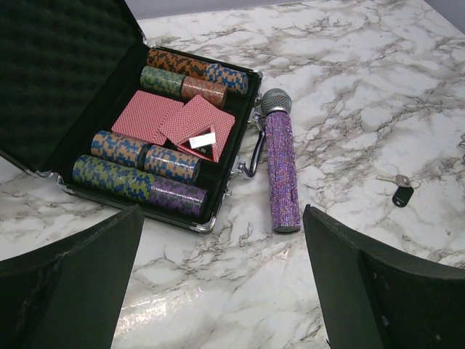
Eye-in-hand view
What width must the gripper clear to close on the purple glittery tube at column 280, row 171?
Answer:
1.6 in
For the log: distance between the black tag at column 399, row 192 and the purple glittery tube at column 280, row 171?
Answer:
7.8 in
